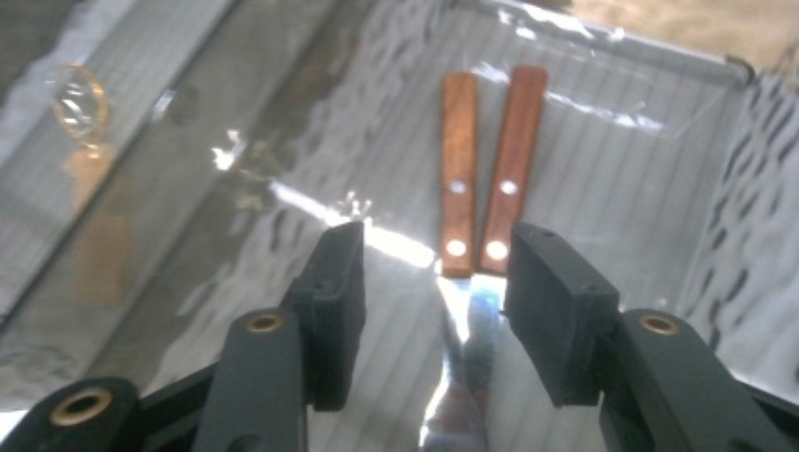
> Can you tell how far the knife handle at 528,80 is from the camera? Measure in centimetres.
19 cm
